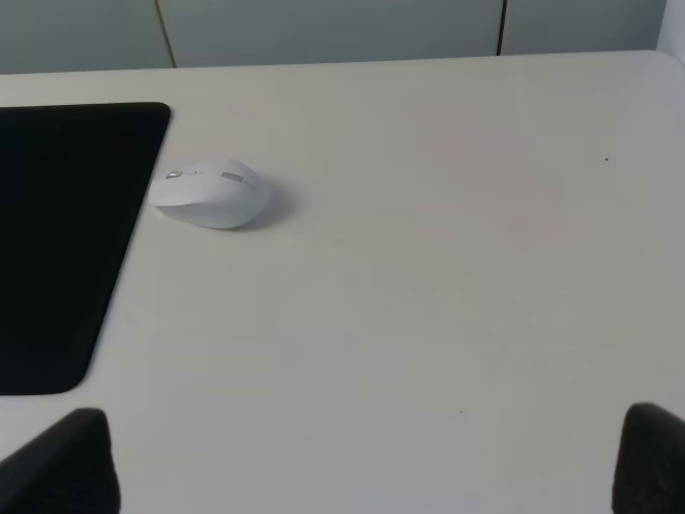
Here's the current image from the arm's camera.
### Which one is closer to the lens, the spot at pixel column 356, row 177 or the spot at pixel column 69, row 19, in this image?
[A] the spot at pixel column 356, row 177 [B] the spot at pixel column 69, row 19
A

### Which one is closer to the lens, the spot at pixel column 255, row 35 or the spot at pixel column 89, row 313, in this image?
[A] the spot at pixel column 89, row 313 [B] the spot at pixel column 255, row 35
A

### Which one is closer to the lens, the spot at pixel column 199, row 172 or the spot at pixel column 352, row 398, in this image?
[A] the spot at pixel column 199, row 172 [B] the spot at pixel column 352, row 398
B

### Can you tell how far the spot at pixel column 669, row 266 is from the camera?
[A] 860 millimetres [B] 473 millimetres
B

### Determine the distance from the spot at pixel column 352, row 398 to the spot at pixel column 199, row 172.
[A] 110 millimetres [B] 216 millimetres [C] 427 millimetres
B

